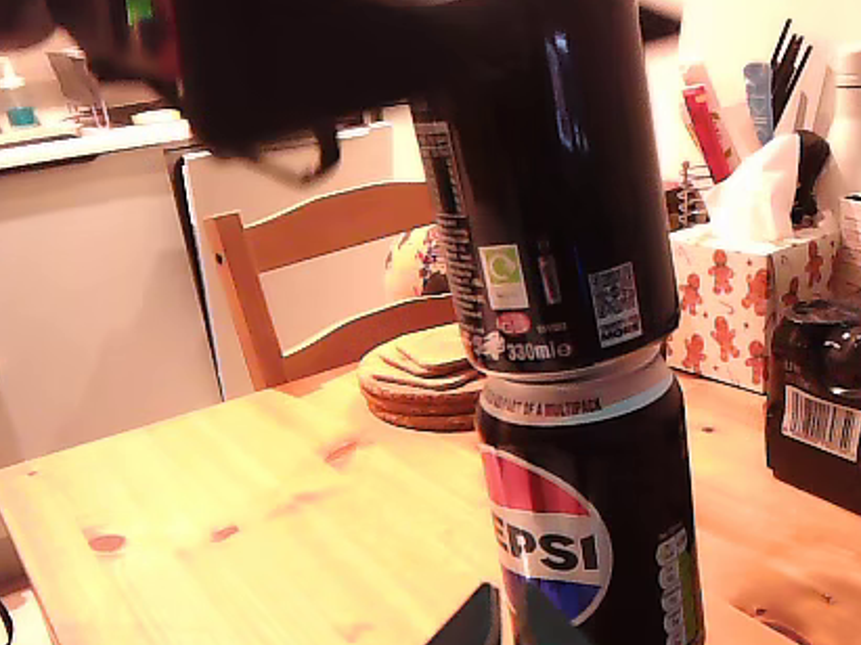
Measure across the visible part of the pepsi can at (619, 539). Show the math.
Physical size ≈ 6.0 cm
Opposite edges: (500, 556), (691, 529)
Size in the image = √((691 - 500)² + (556 - 529)²) = 193 px
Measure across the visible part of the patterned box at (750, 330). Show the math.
Physical size ≈ 12.4 cm
Opposite edges: (748, 388), (754, 243)
Size in the image = √((754 - 748)² + (388 - 243)²) = 145 px
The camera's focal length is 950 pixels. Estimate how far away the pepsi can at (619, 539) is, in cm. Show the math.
Depth = focal length × physical size / size in the image = 950 × 6.0 / 193 = 29.5 cm
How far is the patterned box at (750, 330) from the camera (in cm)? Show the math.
Depth = focal length × physical size / size in the image = 950 × 12.4 / 145 = 81.2 cm
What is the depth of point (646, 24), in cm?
27.8
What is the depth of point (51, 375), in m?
1.92
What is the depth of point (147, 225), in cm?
194.8
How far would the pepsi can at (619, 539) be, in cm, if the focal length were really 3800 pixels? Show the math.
Depth = focal length × physical size / size in the image = 3800 × 6.0 / 193 = 118.1 cm
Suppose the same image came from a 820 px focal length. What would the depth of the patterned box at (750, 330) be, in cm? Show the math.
Depth = focal length × physical size / size in the image = 820 × 12.4 / 145 = 70.1 cm
